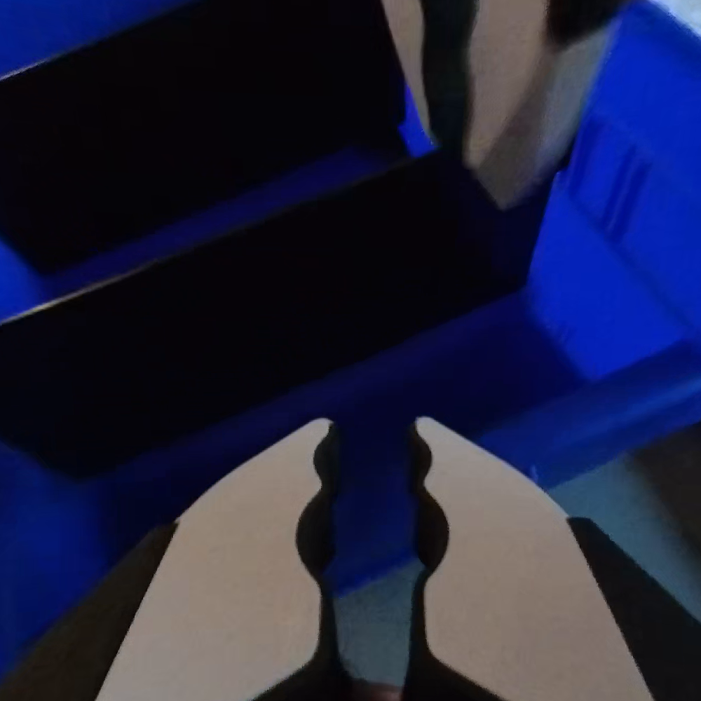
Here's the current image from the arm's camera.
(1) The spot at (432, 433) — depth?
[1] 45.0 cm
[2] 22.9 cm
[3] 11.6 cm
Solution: [3]
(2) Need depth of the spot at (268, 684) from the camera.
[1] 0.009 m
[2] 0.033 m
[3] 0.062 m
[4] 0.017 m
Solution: [3]
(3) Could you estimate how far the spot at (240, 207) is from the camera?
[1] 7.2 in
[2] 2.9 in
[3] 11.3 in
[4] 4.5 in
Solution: [3]
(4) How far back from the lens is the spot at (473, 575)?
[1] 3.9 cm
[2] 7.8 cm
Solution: [2]
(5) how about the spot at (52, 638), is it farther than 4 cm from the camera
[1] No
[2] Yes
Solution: [2]
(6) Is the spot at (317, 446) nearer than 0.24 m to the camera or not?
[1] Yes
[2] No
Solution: [1]
